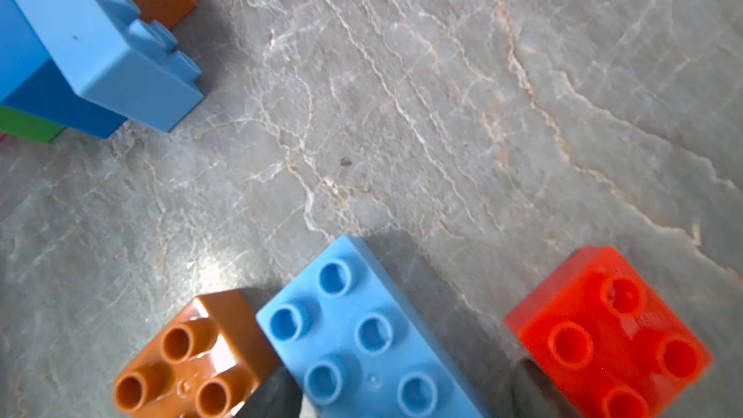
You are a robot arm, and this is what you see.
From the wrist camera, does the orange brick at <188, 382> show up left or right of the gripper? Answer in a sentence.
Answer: The orange brick at <188, 382> is positioned to the gripper's left.
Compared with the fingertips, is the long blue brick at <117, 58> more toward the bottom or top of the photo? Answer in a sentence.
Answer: The long blue brick at <117, 58> is nearer the top of the photo than the fingertips.
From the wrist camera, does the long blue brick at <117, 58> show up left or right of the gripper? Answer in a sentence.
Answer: The long blue brick at <117, 58> is positioned to the gripper's left.
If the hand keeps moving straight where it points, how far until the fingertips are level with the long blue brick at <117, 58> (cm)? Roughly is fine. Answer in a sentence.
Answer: The approach-axis offset between the TCP and the long blue brick at <117, 58> is 4 centimetres.
